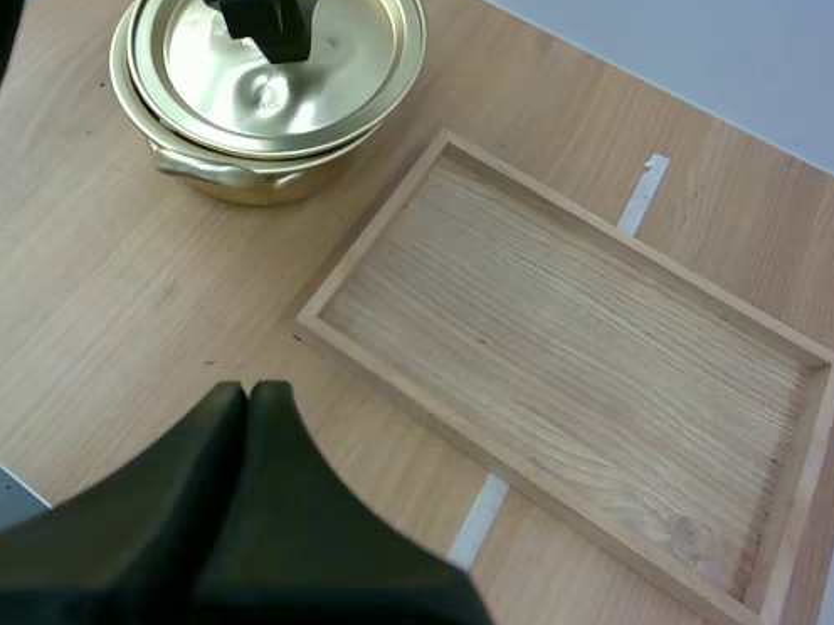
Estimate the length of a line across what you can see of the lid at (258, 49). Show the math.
Real span ≈ 16.8 cm
Opposite edges: (132, 73), (424, 19)
Span in pixels = √((424 - 132)² + (73 - 19)²) = 297 px
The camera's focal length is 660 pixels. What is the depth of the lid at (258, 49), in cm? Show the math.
Distance from the camera = focal length · real span / span in pixels = 660 · 16.8 / 297 = 37.3 cm
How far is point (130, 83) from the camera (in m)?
0.358
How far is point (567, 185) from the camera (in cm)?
42.8
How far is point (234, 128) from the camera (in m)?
0.342
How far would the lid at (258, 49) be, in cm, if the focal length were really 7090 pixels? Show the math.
Distance from the camera = focal length · real span / span in pixels = 7090 · 16.8 / 297 = 401.1 cm
